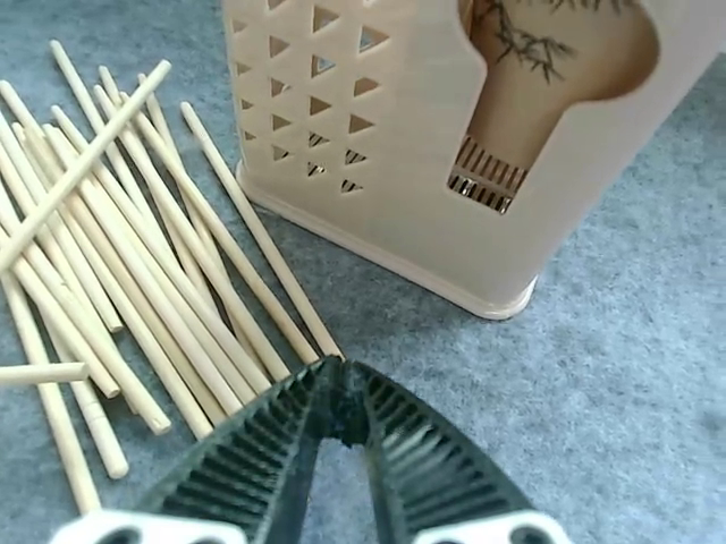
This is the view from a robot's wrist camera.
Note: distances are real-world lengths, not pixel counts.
distance from point column 205, row 288 to point column 669, row 30 is roughly 6.6 inches
Of point column 137, row 138 and point column 205, row 288, the one with the larger depth is point column 137, row 138.
From where the picture was taken, point column 380, row 59 is about 5.9 inches away.
The distance between the lens and point column 414, row 257 is 8.3 inches.
Looking through the camera, point column 280, row 252 is about 8.6 inches away.
The range from the camera to point column 572, row 261 is 9.5 inches.
